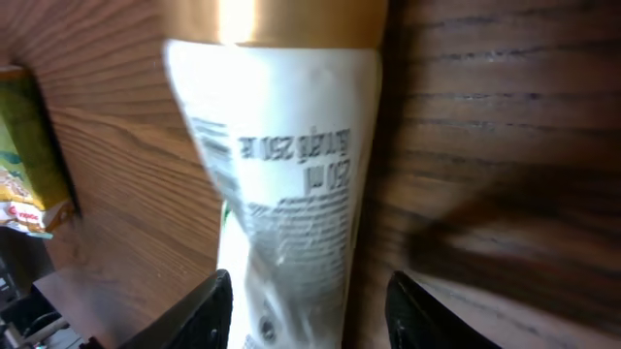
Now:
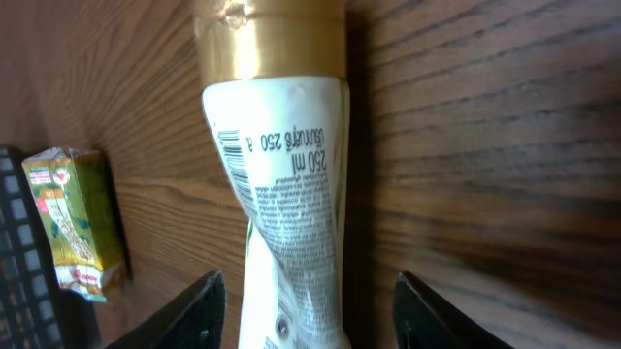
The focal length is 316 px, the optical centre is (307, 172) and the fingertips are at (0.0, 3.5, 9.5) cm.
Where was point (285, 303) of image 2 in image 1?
[275, 310]
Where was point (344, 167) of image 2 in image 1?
[365, 168]
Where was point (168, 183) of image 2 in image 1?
[118, 123]
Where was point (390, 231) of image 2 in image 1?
[395, 229]
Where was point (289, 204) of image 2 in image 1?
[296, 230]
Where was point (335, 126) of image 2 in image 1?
[365, 122]
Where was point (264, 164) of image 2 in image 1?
[265, 177]
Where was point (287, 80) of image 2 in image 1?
[307, 55]
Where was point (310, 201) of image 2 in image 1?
[323, 226]
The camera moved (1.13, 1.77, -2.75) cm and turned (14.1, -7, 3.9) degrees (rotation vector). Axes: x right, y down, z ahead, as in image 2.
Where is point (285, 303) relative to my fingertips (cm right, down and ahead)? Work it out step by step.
Same point in image 1: (275, 310)
Lens distortion: small
With the camera's turn undone = (275, 310) rotated by (-14.1, 7, -3.9) degrees = (326, 416)
Parallax in y = 416 − 303 = 113 px
Pixels from centre = 416 − 172 = 244 px
Depth = (focal length × move down − pixels from centre × move ahead) / parallax = (316 × 1.77 − 244 × (-2.75)) / 113 = (559.32 − (-671)) / 113 = 1230.32 / 113 = 10.9 cm
Right of the camera = (x − centre x) × depth / focal length = (285 − 307) × 10.9 / 316 = -0.8 cm
Down from the camera = (y − centre y) × depth / focal length = (303 − 172) × 10.9 / 316 = 4.5 cm
From the fingertips = (right, down, depth) − fingertips = (-0.8, 4.5, 10.9) − (0.0, 3.5, 9.5) = (-0.8, 1.0, 1.4) cm
Between the fingers? maybe
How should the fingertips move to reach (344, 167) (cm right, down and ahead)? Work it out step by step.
Same point in image 1: (365, 168)
Lens distortion: small
With the camera's turn undone = (365, 168) rotated by (-14.1, 7, -3.9) degrees = (411, 243)
Parallax in y = 243 − 167 = 76 px
Pixels from centre = 243 − 172 = 71 px
Depth = (focal length × move down − pixels from centre × move ahead) / parallax = (316 × 1.77 − 71 × (-2.75)) / 76 = (559.32 − (-195.25)) / 76 = 754.57 / 76 = 9.9 cm
Right of the camera = (x − centre x) × depth / focal length = (344 − 307) × 9.9 / 316 = 1.2 cm
Down from the camera = (y − centre y) × depth / focal length = (167 − 172) × 9.9 / 316 = -0.2 cm
From the fingertips = (right, down, depth) − fingertips = (1.2, -0.2, 9.9) − (0.0, 3.5, 9.5) = (1.2, -3.7, 0.4) cm
Between the fingers? no
